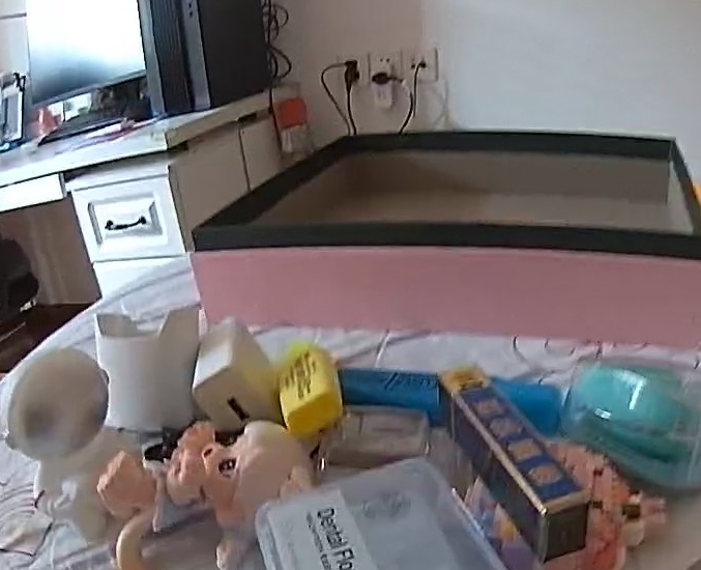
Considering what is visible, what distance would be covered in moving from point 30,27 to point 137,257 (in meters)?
1.00

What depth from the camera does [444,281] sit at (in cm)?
31.8

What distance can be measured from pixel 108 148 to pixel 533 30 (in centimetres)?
96.3

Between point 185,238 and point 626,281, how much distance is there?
3.637 feet

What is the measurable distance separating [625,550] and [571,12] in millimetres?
1410

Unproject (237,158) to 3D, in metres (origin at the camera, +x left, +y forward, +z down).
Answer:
(0.260, 1.416, -0.289)

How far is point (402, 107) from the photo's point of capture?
1543 mm

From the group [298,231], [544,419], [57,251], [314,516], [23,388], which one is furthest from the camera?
[57,251]

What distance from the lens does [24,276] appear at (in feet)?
5.96

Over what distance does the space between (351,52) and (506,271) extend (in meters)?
1.38

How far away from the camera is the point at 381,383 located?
0.27m

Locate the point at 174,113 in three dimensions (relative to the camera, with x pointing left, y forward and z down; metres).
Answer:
(0.415, 1.406, -0.401)

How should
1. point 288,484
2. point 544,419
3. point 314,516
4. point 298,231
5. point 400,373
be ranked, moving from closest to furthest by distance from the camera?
point 314,516
point 288,484
point 544,419
point 400,373
point 298,231

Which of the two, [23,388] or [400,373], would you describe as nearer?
[23,388]

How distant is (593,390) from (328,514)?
0.348 feet

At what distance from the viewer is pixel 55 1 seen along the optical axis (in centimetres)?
162.5

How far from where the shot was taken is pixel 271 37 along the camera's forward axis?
1608 millimetres

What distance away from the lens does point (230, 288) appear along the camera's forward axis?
14.59 inches

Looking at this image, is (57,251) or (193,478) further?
(57,251)

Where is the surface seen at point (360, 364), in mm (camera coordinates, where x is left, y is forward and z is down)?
(-5, 312, 39)

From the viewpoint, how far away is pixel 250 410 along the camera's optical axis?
261mm

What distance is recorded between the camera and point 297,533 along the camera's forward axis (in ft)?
0.55

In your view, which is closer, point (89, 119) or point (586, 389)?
point (586, 389)
